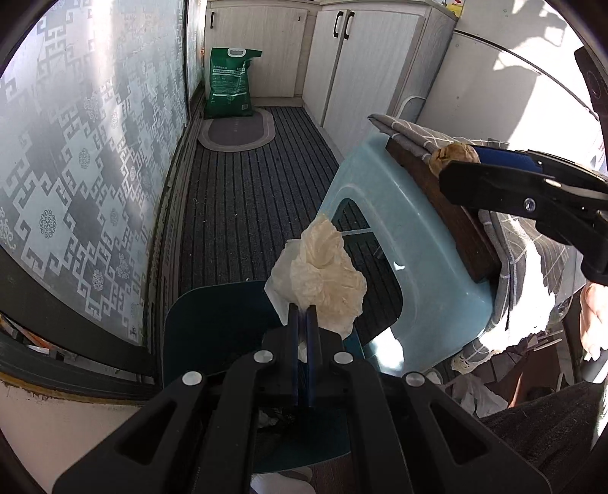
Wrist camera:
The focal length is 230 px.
Q: the depth at point (184,221), in mm?
A: 656
Q: If I'm looking through this camera, how far away is point (296,112), in mm?
A: 1194
Q: what's the real distance point (227,268) to point (184,221)
Use mm.
A: 223
